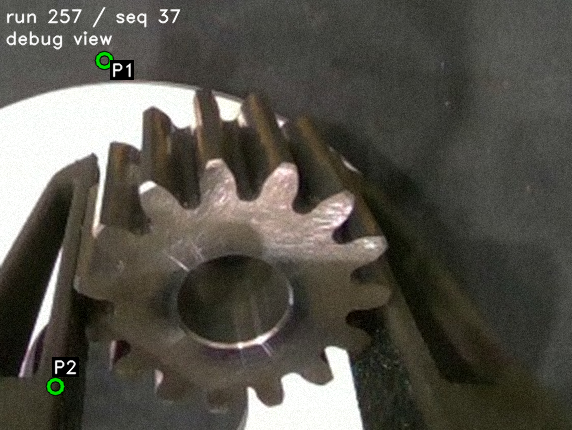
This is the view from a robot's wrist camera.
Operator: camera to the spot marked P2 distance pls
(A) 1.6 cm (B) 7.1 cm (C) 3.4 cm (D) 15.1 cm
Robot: B
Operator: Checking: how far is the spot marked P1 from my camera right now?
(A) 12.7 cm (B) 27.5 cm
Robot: A
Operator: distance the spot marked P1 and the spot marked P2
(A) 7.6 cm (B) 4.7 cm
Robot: A
